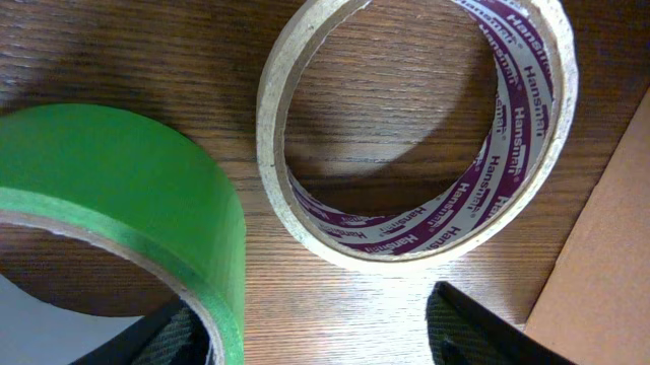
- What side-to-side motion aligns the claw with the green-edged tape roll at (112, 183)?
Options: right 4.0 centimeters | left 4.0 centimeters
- left 4.0 centimeters
